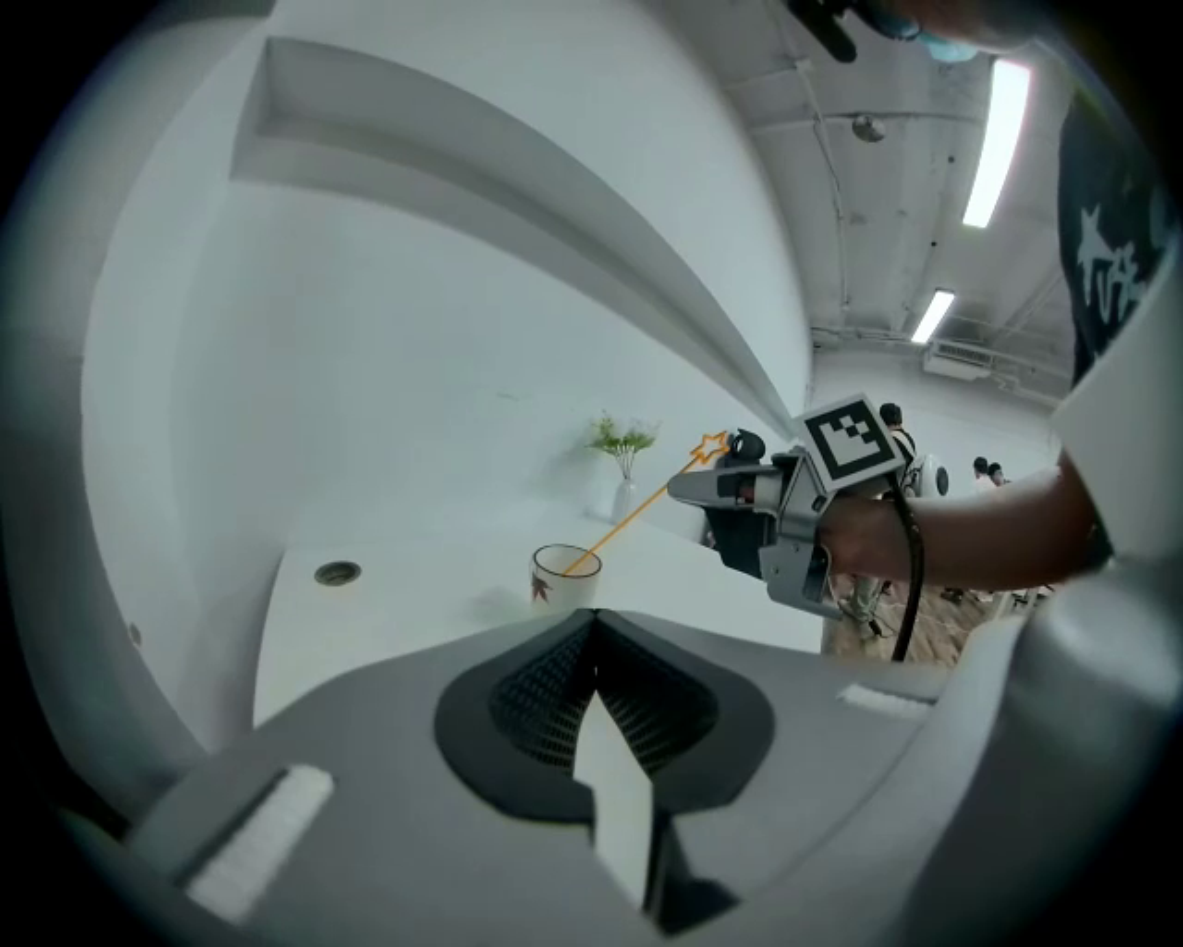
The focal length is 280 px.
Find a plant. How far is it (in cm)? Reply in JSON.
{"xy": [618, 444], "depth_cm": 63.9}
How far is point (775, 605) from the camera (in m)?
0.41
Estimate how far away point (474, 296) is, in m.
0.44
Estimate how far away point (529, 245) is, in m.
0.48
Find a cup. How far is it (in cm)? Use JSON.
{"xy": [551, 590], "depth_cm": 27.0}
